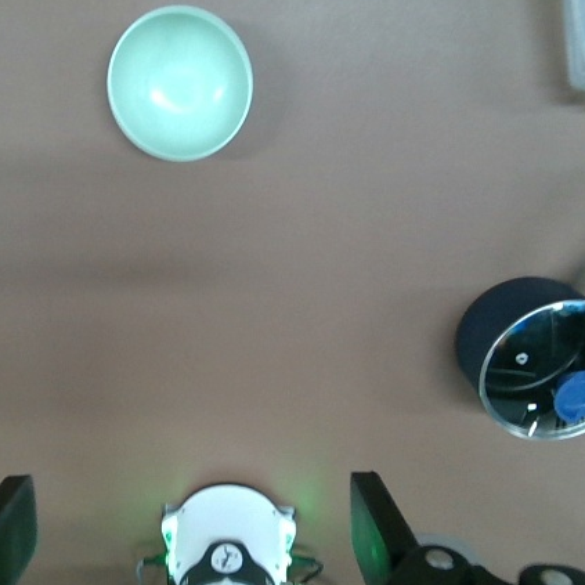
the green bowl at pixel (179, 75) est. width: 0.14 m.
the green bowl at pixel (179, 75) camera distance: 0.54 m.
